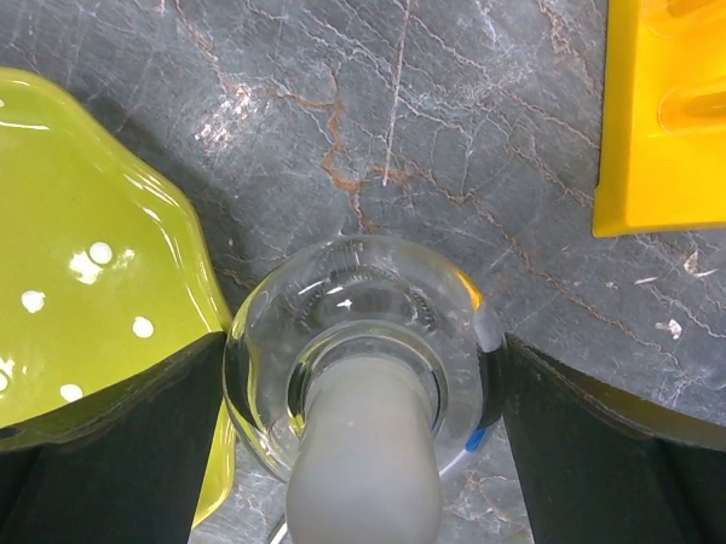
**Question:** Is the point at column 609, row 324 less than 10 inches out from the lens? Answer yes or no.
**Answer:** Yes

**Question:** Need depth of the point at column 205, row 214 from the camera. Reply in plain English.
**Answer:** The z-distance from the camera to the point at column 205, row 214 is 6.4 inches.

**Question:** Can you estimate how far the point at column 205, row 214 is from the point at column 534, row 68? Reply in plain English.
**Answer:** Taking depth into account, the point at column 534, row 68 and the point at column 205, row 214 are 4.8 inches apart.

**Question:** what's the real distance the point at column 609, row 324 to the point at column 230, row 395
Reply in plain English.
**Answer:** Taking depth into account, the point at column 609, row 324 and the point at column 230, row 395 are 5.4 inches apart.

**Question:** Determine whether the point at column 421, row 383 is positioned farther from the camera than the point at column 617, row 281. Answer yes or no.
**Answer:** No

**Question:** Could you check which is nearer to the camera, the point at column 230, row 395 or the point at column 534, row 68? Reply in plain English.
**Answer:** In the comparison between the point at column 230, row 395 and the point at column 534, row 68, the closer to the camera is the point at column 230, row 395.

